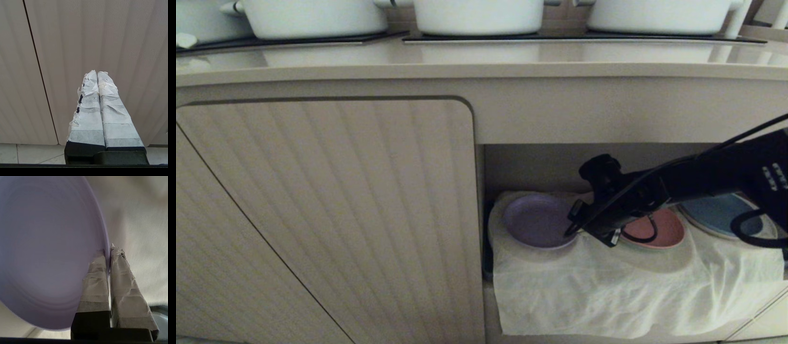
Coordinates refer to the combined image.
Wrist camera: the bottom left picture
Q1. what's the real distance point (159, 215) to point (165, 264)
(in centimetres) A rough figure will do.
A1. 5 cm

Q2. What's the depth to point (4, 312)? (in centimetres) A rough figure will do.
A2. 27 cm

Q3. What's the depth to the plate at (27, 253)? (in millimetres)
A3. 214 mm

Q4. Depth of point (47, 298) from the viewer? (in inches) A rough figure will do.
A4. 8 in

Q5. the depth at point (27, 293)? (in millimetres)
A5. 221 mm

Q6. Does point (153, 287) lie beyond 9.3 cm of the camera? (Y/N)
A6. Y

